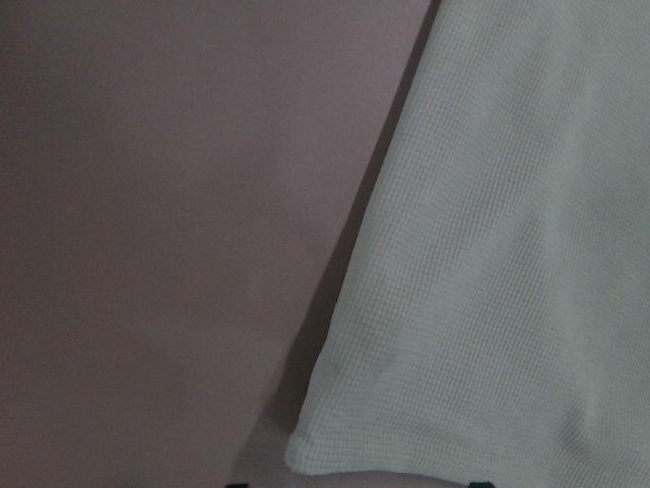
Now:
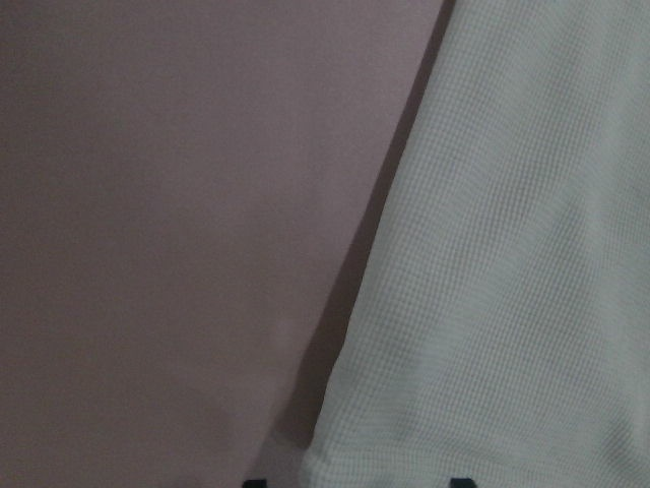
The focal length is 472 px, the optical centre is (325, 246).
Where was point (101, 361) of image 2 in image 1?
[105, 356]
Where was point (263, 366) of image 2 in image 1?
[252, 361]
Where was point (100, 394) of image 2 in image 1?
[104, 386]
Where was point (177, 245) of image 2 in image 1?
[175, 251]
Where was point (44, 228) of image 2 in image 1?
[54, 235]
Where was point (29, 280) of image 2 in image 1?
[40, 282]
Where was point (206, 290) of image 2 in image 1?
[201, 292]
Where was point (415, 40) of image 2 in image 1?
[394, 65]
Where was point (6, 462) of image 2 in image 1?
[18, 447]
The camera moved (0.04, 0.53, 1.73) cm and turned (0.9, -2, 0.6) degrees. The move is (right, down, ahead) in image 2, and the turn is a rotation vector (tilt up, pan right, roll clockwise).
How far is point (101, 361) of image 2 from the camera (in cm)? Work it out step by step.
Same point in image 1: (105, 356)
Lens distortion: small
Corrected for the turn = (105, 356) rotated by (-0.9, 2, -0.6) degrees = (125, 364)
Parallax in x = 125 - 101 = 24 px
Pixels from centre = 125 - 325 = -200 px
Depth = (focal length * move right - pixels from centre * move ahead) / parallax = (472 * 0.04 - (-200) * 1.73) / 24 = (18.88 - (-346)) / 24 = 364.88 / 24 = 15.2 cm
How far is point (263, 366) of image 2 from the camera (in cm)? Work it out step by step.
Same point in image 1: (252, 361)
Lens distortion: small
Corrected for the turn = (252, 361) rotated by (-0.9, 2, -0.6) degrees = (270, 369)
Parallax in x = 270 - 263 = 7 px, too small to triangulate
Estimated depth ~ 16.7 cm
